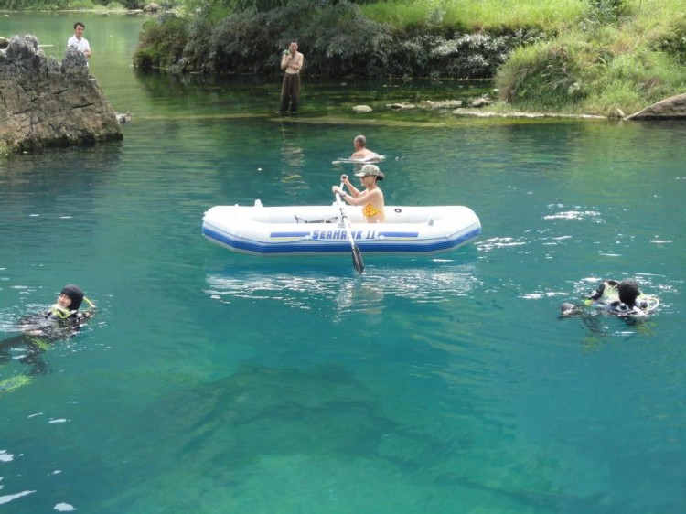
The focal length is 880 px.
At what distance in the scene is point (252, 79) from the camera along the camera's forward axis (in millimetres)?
32219

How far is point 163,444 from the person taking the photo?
702 centimetres

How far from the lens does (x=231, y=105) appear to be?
25.6 meters

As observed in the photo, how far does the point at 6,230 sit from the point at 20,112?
6.37 meters

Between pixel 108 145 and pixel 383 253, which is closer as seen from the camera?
pixel 383 253

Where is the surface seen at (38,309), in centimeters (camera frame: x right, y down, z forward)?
(-337, 58, 970)

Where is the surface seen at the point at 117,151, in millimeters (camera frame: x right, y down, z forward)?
(-4786, -2242, 18609)

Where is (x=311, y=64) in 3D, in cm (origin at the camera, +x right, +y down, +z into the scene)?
(-114, -694, 3161)

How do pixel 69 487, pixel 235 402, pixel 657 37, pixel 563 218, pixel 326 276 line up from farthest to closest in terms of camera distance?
1. pixel 657 37
2. pixel 563 218
3. pixel 326 276
4. pixel 235 402
5. pixel 69 487

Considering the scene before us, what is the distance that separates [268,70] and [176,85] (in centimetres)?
399

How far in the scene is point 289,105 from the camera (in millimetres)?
24094

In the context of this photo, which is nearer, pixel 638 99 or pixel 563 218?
pixel 563 218

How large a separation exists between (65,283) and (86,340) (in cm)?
178

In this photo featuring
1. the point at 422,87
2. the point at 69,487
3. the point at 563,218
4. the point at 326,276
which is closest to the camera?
the point at 69,487

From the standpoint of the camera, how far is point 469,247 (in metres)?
12.0

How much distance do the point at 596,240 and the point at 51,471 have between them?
8019mm

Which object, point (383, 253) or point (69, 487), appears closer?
point (69, 487)

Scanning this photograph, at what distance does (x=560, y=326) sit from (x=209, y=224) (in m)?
4.94

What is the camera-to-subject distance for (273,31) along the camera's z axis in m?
31.9

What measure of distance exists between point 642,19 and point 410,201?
13.9 m

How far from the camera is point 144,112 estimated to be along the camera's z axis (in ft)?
79.5

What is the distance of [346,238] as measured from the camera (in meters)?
11.4

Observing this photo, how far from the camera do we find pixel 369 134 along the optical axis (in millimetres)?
20281
